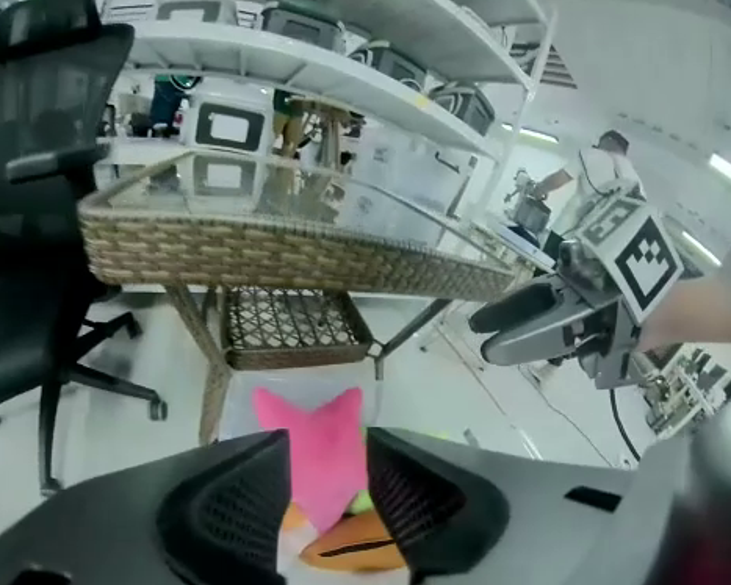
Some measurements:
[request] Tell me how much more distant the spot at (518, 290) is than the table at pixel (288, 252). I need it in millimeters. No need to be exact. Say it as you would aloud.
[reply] Forty-four millimetres.
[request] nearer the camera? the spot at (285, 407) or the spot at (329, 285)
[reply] The spot at (329, 285).
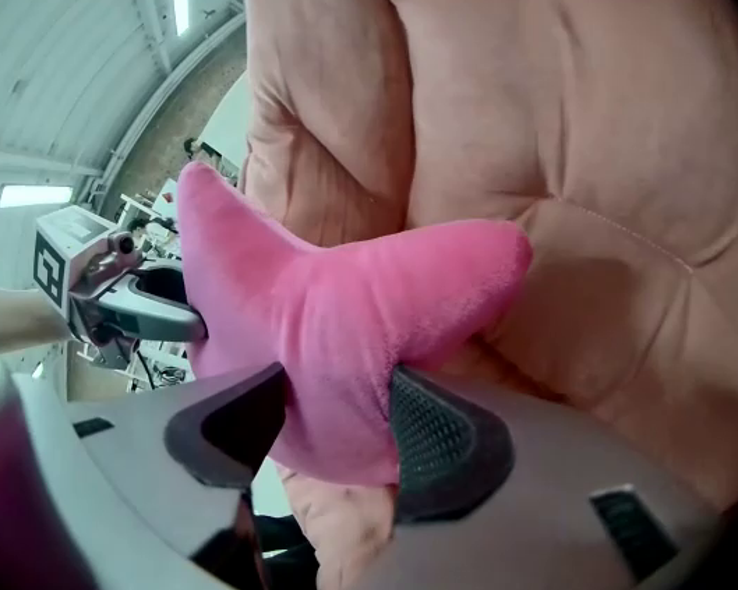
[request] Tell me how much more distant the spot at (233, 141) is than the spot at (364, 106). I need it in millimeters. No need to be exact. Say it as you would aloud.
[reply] Four hundred fourteen millimetres.
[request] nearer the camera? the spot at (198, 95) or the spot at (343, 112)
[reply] The spot at (343, 112).
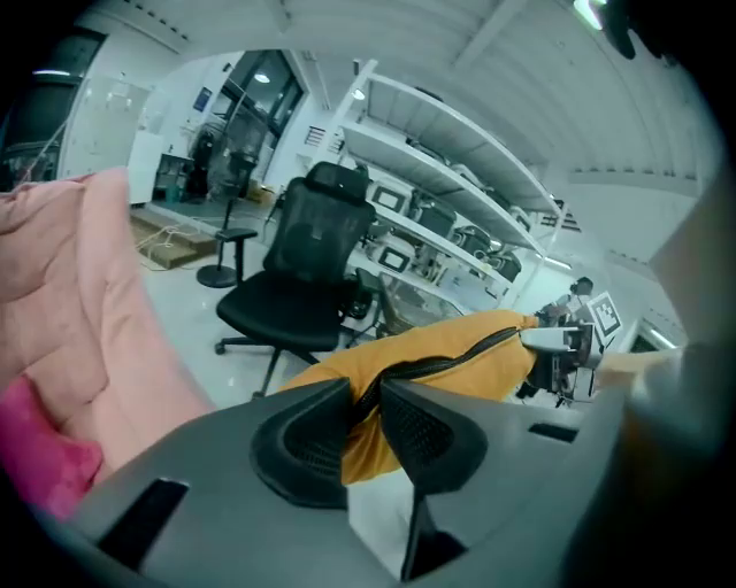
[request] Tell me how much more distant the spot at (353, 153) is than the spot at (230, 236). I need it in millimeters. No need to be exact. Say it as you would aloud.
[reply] Seven hundred one millimetres.
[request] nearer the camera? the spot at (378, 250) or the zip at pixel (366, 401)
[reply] The zip at pixel (366, 401).
